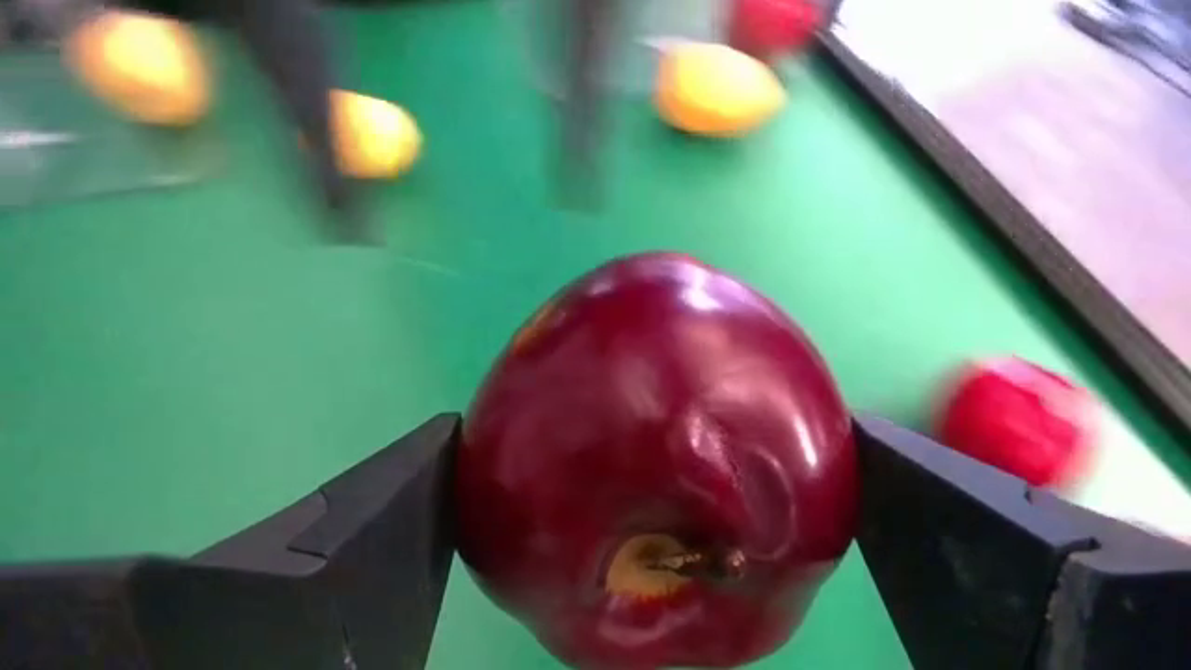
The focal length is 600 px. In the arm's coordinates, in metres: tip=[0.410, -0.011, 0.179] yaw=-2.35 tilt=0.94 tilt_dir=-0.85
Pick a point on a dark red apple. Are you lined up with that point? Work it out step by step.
Dark red apple: at (655, 456)
Going straight down, the gripper lands at: (666, 436)
Gap right in the picture ≈ -0.007 m
Gap up in the picture ≈ -0.014 m
Picture right, in the arm's axes = (cos(yaw), sin(yaw)) = (cos(-2.35), sin(-2.35)) = (-0.703, -0.711)
Picture up, in the arm's axes = (-sin(yaw), cos(yaw)) = (0.711, -0.703)
Move = gap right * picture right + gap up * picture up = -0.007 * (-0.703, -0.711) + (-0.014) * (0.711, -0.703) = (-0.005, 0.015) m
New position = tip + move = (0.410, -0.011) + (-0.005, 0.015) = (0.405, 0.004) m
Length of the move = sqrt((-0.005)^2 + 0.015^2) = 0.016 m
Lined up (within 0.02 m)? 0.016 < 0.02, so yes
